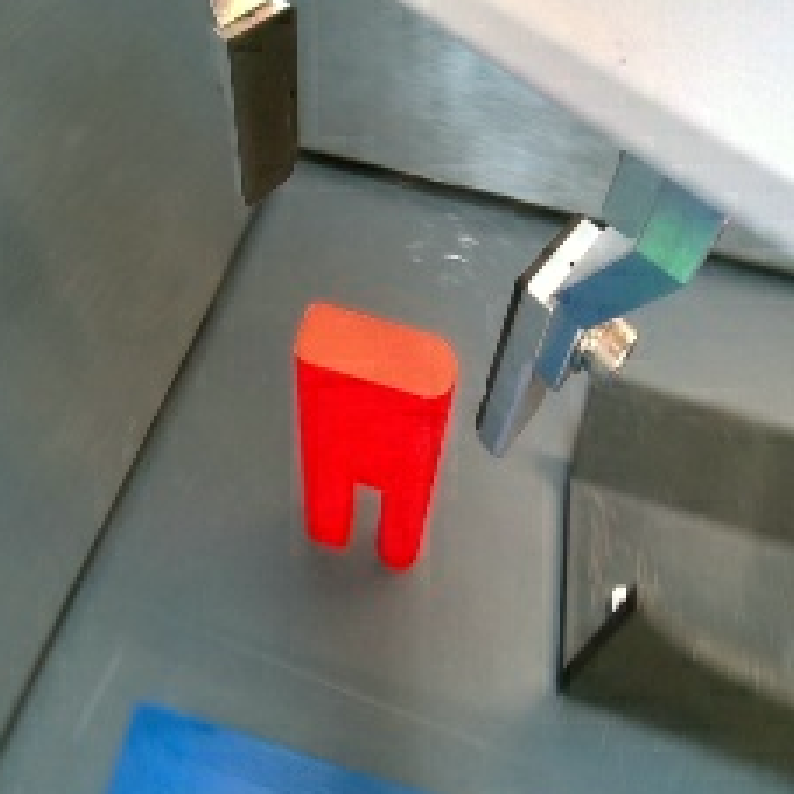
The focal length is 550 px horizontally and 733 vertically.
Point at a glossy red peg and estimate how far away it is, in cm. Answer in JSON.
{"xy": [372, 397], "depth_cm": 17.9}
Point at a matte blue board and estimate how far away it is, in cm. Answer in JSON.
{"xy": [176, 774], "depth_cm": 16.8}
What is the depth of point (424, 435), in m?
0.182
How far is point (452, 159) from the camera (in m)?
0.360
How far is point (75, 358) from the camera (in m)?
0.254
